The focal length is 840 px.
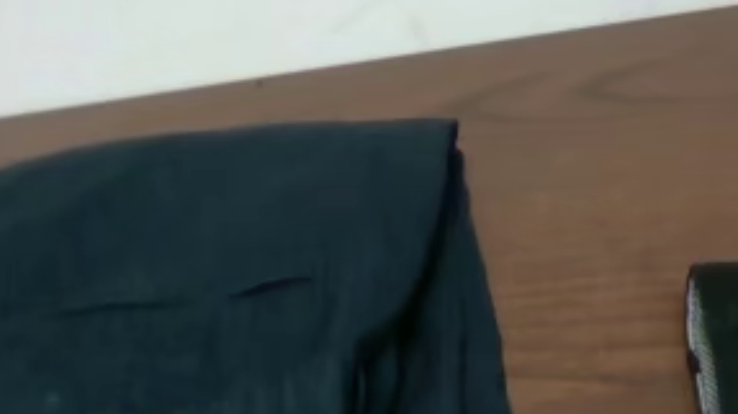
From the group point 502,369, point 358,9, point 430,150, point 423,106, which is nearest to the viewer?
point 502,369

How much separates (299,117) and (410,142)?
178 millimetres

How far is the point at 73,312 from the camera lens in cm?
34.0

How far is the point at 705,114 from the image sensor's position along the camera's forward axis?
1.479 feet

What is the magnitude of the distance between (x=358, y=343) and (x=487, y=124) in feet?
0.769

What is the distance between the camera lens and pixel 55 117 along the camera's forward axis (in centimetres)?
65.4

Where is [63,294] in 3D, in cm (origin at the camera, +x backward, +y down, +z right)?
(-34.9, 3.3, -11.5)

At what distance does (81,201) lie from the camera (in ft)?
1.307

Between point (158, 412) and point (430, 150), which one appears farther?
point (430, 150)

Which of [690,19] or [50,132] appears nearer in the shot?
[690,19]

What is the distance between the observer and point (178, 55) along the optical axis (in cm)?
62.7

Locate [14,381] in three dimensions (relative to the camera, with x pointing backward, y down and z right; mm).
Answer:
(-318, 60, -120)

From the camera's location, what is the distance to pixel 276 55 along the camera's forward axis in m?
0.619

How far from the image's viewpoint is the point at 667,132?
1.461ft

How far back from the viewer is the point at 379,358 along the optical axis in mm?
303

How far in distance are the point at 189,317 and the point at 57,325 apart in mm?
49

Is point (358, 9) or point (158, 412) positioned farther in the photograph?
point (358, 9)

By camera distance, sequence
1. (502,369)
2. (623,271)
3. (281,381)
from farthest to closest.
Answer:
(623,271), (502,369), (281,381)

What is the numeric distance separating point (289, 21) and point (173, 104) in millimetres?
102

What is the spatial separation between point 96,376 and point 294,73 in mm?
350

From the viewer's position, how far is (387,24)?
59.5 centimetres

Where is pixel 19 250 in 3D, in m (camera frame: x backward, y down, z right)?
(-0.372, 0.017, -0.139)

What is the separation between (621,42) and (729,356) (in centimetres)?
32.7
